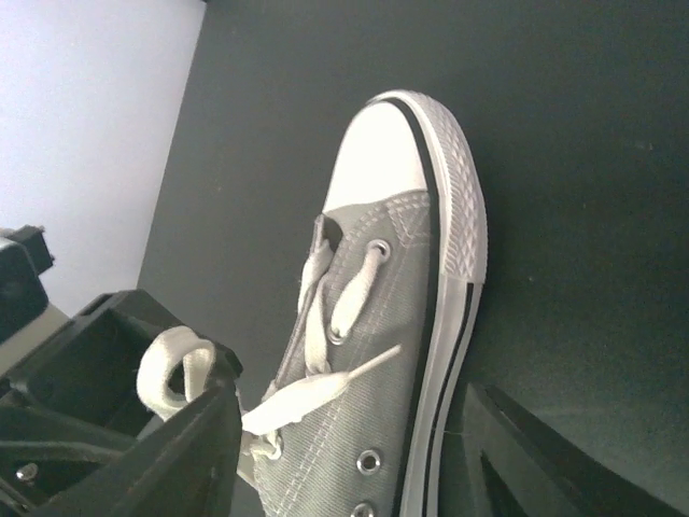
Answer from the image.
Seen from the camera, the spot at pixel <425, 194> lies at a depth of 15.4 centimetres.
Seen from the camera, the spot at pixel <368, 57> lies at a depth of 27.1 centimetres.
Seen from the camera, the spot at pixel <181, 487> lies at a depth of 6.5 centimetres.
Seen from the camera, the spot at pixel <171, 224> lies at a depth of 58.0 centimetres.
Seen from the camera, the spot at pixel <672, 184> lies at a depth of 12.6 centimetres.
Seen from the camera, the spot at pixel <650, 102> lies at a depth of 13.6 centimetres.
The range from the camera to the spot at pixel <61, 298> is 66.2 centimetres.
